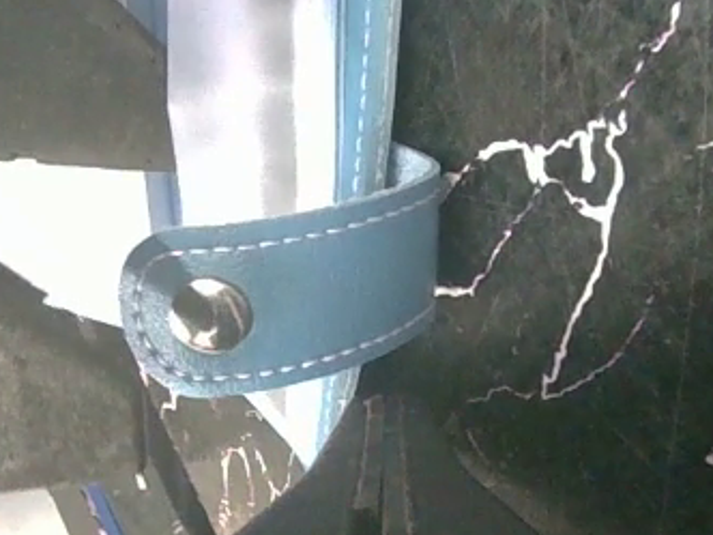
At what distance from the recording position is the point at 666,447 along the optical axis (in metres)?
0.111

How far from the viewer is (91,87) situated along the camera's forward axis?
0.165 m

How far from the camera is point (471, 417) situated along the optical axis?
142 mm

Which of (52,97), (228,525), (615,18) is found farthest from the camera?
(228,525)

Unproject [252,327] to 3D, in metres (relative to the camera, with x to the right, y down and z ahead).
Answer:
(-0.013, 0.008, 0.119)

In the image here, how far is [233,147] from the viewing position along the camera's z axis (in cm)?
15.7

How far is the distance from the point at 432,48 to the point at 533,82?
19mm

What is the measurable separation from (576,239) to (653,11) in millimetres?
29

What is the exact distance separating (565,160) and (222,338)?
1.89 inches

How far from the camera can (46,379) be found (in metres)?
0.091

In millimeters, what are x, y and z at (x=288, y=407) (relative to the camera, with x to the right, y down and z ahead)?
(-13, 26, 175)

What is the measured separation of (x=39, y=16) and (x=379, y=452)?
0.311 ft

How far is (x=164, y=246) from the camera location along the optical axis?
11.3cm

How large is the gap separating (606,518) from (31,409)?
0.075m

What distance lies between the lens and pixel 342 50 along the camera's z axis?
0.431ft

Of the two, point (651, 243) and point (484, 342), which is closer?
point (651, 243)

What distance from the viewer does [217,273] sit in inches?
4.55

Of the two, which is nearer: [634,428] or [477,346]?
[634,428]

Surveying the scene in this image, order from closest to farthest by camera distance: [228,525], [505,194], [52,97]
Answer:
[505,194]
[52,97]
[228,525]

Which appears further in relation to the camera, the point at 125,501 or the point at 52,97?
the point at 125,501

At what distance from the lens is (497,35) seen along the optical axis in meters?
0.117

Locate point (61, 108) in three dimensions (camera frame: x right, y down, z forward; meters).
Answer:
(-0.052, -0.028, 0.166)
